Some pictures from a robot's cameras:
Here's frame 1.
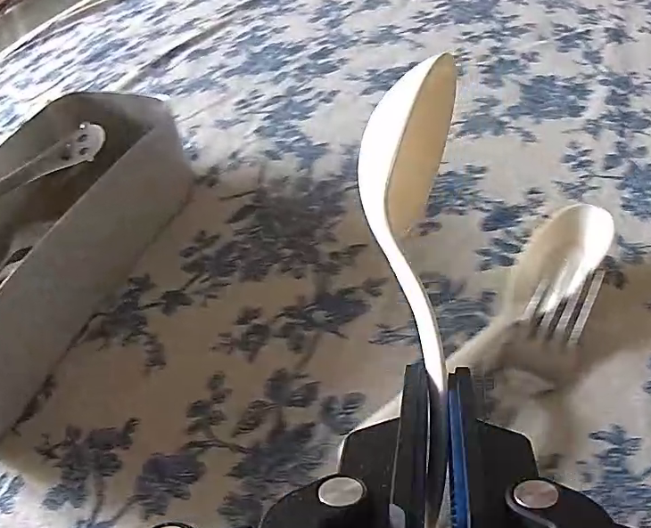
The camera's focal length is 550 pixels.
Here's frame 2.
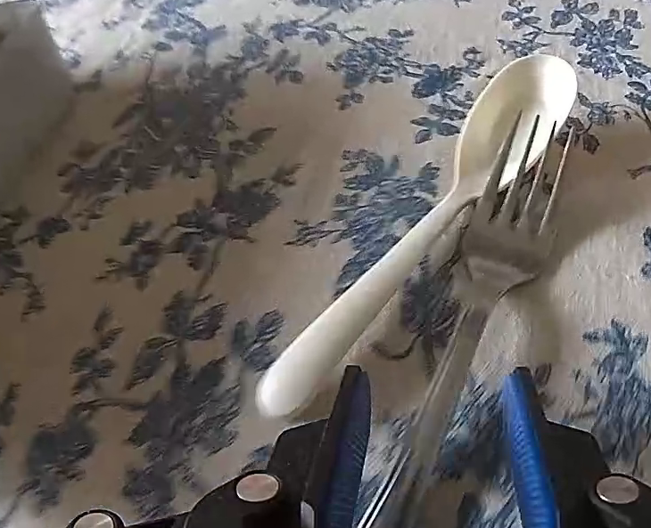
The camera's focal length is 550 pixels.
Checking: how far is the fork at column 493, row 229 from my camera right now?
166 millimetres
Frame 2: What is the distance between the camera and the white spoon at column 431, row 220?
166 millimetres
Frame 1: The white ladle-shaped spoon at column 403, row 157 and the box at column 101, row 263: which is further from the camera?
the box
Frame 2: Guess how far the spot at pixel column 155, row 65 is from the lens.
253 millimetres
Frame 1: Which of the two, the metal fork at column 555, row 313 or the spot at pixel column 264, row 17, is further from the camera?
the spot at pixel column 264, row 17
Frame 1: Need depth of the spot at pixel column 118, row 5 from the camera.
660 millimetres
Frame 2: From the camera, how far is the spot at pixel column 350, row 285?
165 millimetres
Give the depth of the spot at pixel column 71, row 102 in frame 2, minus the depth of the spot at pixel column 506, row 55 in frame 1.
-135 millimetres
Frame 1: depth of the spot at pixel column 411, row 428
96 millimetres
